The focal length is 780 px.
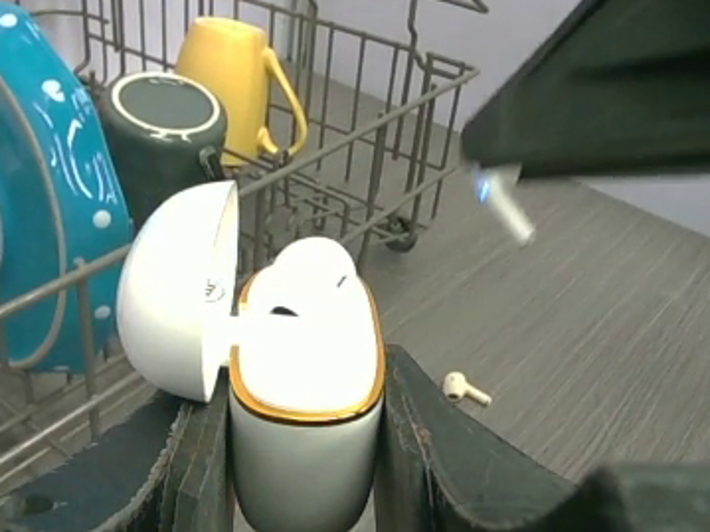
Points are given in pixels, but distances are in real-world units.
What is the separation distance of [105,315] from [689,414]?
1.263ft

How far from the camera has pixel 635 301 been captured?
62.8cm

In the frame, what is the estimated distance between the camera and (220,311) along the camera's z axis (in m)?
0.113

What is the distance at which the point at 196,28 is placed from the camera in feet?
1.940

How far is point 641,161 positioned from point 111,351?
1.180 ft

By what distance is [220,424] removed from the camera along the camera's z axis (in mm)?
105

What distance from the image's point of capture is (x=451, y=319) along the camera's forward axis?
573 millimetres

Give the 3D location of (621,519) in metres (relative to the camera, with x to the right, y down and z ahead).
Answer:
(0.012, 0.011, 0.035)

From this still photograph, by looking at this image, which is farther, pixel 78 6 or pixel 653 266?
pixel 78 6

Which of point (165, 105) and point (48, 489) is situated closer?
point (48, 489)

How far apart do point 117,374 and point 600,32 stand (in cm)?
35.6

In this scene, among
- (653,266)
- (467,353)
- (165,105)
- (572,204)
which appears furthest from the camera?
(572,204)

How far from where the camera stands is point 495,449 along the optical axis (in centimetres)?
9.3

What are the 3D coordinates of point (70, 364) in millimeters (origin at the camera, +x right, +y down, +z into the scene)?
(-137, 48, 368)

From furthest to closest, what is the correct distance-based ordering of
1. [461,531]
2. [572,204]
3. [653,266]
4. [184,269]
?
[572,204] > [653,266] > [184,269] > [461,531]

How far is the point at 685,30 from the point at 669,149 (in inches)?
1.27

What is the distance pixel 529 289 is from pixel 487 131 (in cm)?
41.2

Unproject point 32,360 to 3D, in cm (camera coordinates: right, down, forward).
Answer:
(-15.3, 4.5, 36.2)

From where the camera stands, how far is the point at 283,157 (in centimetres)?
63.2

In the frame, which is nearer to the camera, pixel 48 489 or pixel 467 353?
pixel 48 489

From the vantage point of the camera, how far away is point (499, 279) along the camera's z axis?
62.5 centimetres

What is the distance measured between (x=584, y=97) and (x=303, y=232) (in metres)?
0.431

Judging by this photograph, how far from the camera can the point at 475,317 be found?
1.900 feet
